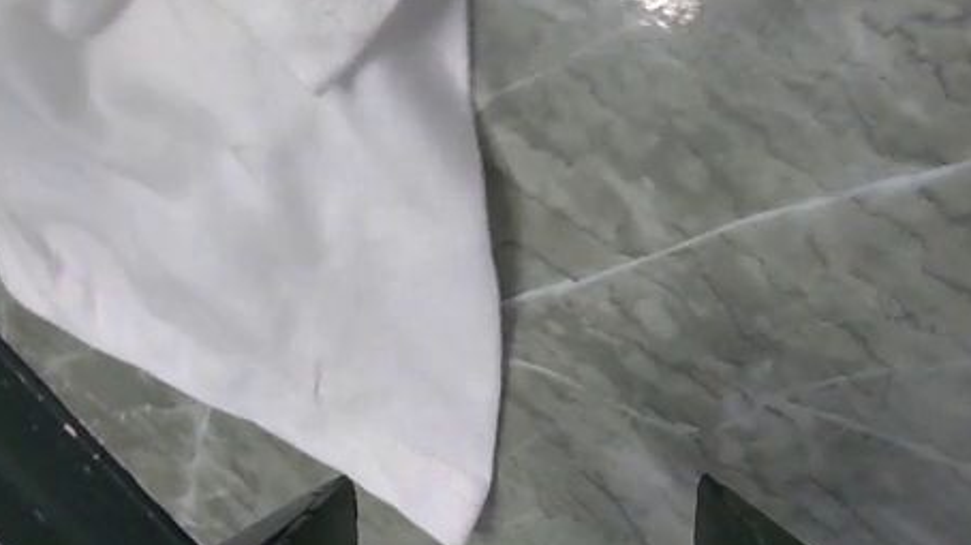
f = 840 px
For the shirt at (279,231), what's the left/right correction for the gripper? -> Left: 2.4 inches.
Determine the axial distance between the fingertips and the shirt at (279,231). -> 3.1 inches.
